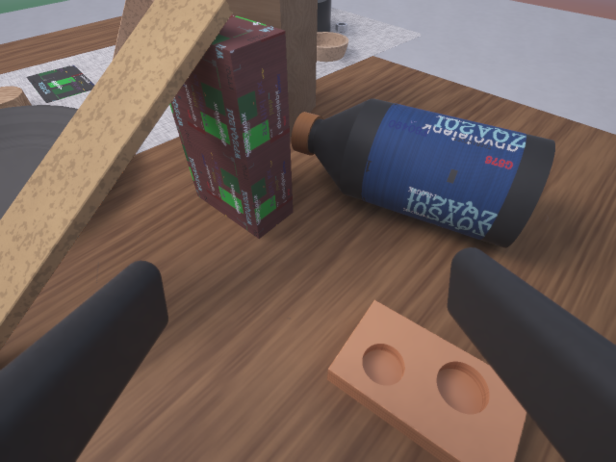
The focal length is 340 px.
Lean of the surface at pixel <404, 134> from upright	61 degrees
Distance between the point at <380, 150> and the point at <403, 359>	120 mm
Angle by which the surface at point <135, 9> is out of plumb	0 degrees
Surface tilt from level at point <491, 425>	0 degrees
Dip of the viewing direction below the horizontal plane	47 degrees
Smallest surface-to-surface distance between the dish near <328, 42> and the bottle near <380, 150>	209 mm
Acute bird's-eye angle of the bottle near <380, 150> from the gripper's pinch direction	30 degrees
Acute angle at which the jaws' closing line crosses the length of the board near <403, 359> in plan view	38 degrees
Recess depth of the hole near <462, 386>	9 mm
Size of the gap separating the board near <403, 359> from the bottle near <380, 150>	68 mm
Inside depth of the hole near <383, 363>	7 mm
